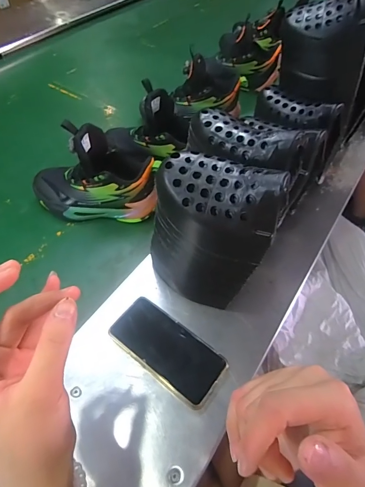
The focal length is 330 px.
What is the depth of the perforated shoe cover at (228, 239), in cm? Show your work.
Edges: (217, 157), (217, 308)
True size parallel to the image plane: about 20.2 cm
Size in pixels = 308 - 157 = 151 px
Distance = focal length * true size / size in pixels = 330 * 20.2 / 151 = 44.1 cm
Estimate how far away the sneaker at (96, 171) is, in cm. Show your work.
Edges: (32, 181), (155, 181)
True size parallel to the image plane: about 21.9 cm
Size in pixels = 155 - 32 = 123 px
Distance = focal length * true size / size in pixels = 330 * 21.9 / 123 = 58.8 cm
